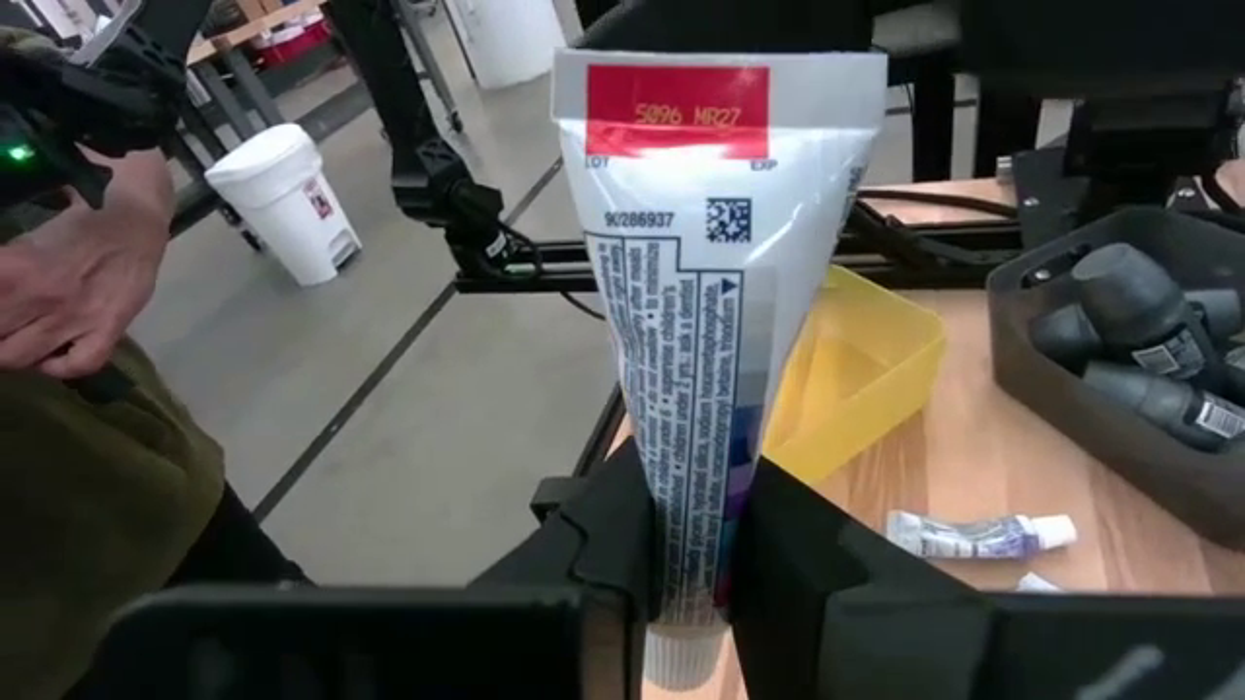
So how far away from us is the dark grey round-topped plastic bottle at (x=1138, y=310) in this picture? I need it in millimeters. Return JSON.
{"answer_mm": 357}
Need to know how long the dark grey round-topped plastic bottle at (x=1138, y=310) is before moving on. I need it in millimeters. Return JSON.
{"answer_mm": 91}
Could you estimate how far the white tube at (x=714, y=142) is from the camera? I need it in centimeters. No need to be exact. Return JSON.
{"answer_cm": 7}
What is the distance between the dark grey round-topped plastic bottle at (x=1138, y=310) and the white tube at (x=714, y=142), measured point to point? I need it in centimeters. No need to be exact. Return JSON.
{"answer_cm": 41}
